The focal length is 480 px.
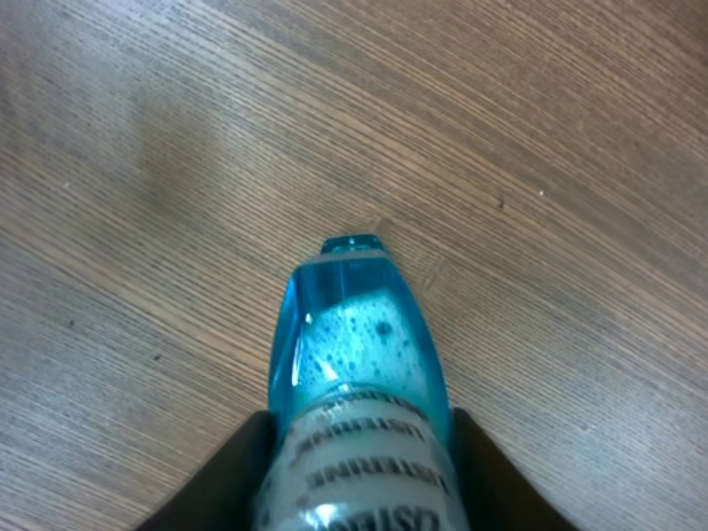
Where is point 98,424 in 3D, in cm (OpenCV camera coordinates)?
(-12.3, 7.6, 23.1)

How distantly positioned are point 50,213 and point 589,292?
258mm

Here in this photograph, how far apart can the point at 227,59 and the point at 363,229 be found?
0.097m

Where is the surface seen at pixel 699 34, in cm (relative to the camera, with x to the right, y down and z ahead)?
(16.5, -11.0, 22.3)

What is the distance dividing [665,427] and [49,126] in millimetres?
337

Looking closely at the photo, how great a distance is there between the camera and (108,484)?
0.235 m

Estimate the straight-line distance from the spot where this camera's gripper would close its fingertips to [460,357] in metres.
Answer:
0.151

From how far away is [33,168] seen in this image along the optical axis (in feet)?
0.704

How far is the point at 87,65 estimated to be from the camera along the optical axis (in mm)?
211

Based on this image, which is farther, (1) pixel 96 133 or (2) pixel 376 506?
(1) pixel 96 133

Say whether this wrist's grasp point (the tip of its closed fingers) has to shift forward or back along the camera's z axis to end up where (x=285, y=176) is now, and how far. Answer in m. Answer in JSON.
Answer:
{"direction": "forward", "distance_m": 0.126}

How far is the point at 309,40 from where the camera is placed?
21.5cm

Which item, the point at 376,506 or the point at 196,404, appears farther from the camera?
the point at 196,404

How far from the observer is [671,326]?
0.791ft

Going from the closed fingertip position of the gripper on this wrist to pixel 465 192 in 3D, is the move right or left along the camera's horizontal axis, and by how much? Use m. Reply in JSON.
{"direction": "right", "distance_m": 0.052}

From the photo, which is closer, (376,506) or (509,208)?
(376,506)

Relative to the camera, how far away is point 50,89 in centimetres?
21.1

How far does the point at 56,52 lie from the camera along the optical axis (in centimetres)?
20.9

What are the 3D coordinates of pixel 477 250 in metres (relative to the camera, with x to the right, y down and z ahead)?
(0.060, -0.008, 0.231)

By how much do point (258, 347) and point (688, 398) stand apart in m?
0.225

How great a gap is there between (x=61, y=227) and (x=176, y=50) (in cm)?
9.5

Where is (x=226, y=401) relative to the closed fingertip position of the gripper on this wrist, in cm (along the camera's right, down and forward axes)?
(-6.3, 3.2, 13.8)

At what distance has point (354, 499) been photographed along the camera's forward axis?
0.063m

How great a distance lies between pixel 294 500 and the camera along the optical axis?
66 millimetres
